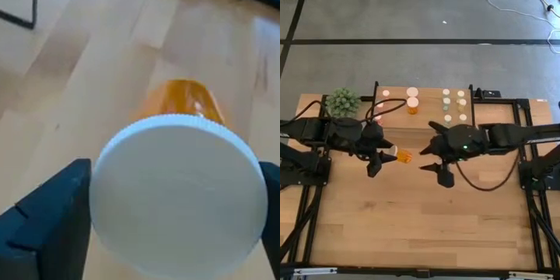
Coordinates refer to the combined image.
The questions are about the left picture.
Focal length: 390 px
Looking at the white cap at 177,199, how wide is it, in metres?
That'd be about 0.046 metres.
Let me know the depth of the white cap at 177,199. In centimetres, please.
9.7 centimetres or so.
